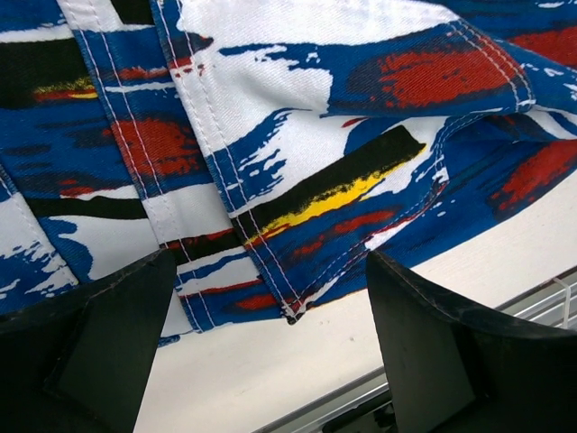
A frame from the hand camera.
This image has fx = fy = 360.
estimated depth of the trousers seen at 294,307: 0.186 meters
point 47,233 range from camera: 0.139 meters
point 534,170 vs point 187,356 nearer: Point 534,170
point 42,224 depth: 0.139 meters
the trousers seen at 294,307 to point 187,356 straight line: 0.092 meters
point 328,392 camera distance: 0.285 meters
